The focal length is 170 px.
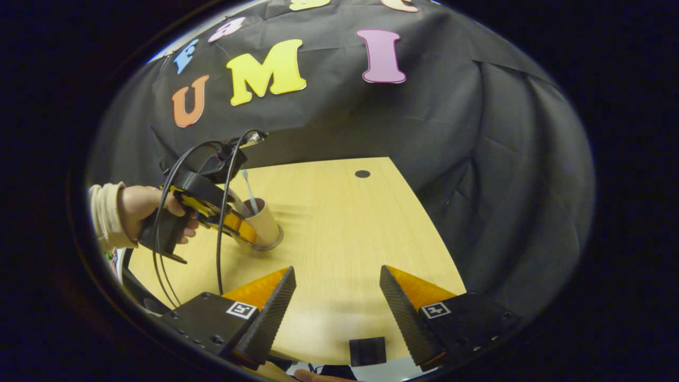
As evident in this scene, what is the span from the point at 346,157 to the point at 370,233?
0.432 metres

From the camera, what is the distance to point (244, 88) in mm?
492

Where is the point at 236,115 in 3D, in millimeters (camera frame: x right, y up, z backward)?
(-450, 397, -561)

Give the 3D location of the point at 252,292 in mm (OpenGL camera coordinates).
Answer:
(-61, -76, -89)

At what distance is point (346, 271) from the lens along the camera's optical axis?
0.931 feet

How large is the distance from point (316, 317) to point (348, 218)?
0.844ft

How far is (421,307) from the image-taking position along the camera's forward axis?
6.7 cm

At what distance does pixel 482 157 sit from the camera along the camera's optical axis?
53.5 centimetres

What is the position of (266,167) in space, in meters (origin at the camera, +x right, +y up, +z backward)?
(-0.326, 0.143, -0.695)

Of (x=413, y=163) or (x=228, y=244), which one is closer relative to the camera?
(x=228, y=244)

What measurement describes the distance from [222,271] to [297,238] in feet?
0.676

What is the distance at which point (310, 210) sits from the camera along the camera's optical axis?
1.428 feet

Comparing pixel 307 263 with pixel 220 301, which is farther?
pixel 307 263

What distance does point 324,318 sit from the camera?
205 mm

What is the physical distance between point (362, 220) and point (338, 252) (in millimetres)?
107

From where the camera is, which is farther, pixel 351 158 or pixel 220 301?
pixel 351 158

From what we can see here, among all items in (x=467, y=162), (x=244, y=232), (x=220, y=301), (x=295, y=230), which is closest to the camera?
(x=220, y=301)

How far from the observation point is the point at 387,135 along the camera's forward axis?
1.993 ft

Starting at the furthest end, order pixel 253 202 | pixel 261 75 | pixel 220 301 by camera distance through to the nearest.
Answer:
pixel 261 75 → pixel 253 202 → pixel 220 301

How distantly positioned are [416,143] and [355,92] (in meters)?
0.330

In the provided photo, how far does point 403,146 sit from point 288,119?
1.553 ft

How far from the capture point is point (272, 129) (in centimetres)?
60.9

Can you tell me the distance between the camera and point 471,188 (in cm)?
64.3
